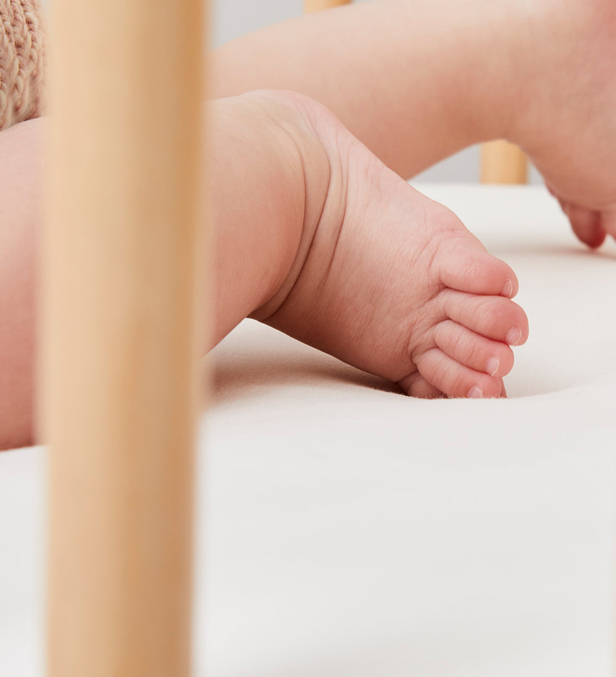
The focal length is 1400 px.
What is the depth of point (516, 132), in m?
0.41
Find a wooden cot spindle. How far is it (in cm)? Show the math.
Position in the image: (502, 163)
Edges: (481, 153), (527, 175)
Apparent span = √((527 - 481)² + (175 - 153)²) = 51 px
Actual span ≈ 2.4 cm
Distance from the camera = focal length × actual span / apparent span = 1400 × 2.4 / 51 = 65.9 cm
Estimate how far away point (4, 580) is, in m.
0.22
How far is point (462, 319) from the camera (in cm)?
29.9
